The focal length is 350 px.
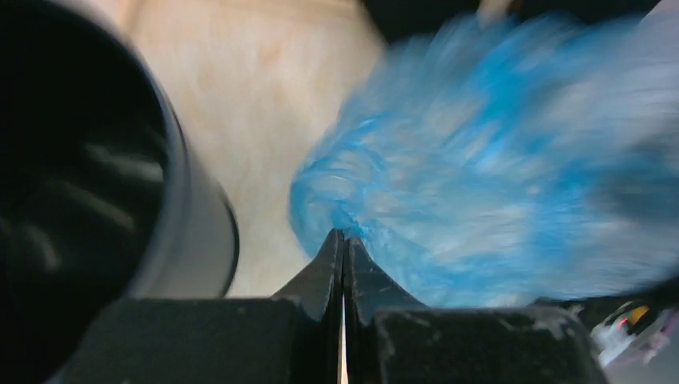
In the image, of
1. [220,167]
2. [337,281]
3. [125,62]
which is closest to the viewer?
[337,281]

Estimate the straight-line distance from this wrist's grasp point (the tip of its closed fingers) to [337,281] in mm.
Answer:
55

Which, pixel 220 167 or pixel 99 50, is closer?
pixel 99 50

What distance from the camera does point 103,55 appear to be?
0.223 metres

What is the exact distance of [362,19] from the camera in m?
0.522

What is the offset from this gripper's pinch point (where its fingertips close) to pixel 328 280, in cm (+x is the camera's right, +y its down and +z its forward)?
(-0.4, 0.4, -5.9)

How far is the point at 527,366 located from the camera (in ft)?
0.095

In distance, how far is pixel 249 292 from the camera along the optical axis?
39.9 centimetres

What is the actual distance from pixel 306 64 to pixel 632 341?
0.604 m

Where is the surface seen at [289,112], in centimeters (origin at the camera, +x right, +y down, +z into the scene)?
(-7.7, -11.0, 47.5)

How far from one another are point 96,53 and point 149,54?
0.269m

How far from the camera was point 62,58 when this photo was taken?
235 mm

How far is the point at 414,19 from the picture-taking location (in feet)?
1.664

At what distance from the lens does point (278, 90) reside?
481mm

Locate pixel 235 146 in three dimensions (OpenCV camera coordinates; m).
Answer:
(-0.141, -0.059, 0.445)

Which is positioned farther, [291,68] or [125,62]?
[291,68]

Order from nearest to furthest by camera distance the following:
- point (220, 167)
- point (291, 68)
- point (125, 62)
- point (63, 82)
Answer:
point (125, 62), point (63, 82), point (220, 167), point (291, 68)

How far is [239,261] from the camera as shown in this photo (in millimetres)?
406

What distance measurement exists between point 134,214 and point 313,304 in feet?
1.229

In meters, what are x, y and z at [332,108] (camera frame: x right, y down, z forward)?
(-0.018, -0.119, 0.491)

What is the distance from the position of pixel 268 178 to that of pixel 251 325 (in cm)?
42.2

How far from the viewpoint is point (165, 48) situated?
0.464 meters

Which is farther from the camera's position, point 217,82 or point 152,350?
point 217,82

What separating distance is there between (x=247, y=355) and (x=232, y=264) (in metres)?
0.396

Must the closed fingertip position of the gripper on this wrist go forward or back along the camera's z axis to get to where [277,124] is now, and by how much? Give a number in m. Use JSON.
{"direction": "forward", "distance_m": 0.317}

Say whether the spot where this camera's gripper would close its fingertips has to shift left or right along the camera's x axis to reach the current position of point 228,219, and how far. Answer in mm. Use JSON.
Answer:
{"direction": "left", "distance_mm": 138}

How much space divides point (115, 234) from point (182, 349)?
0.408 metres
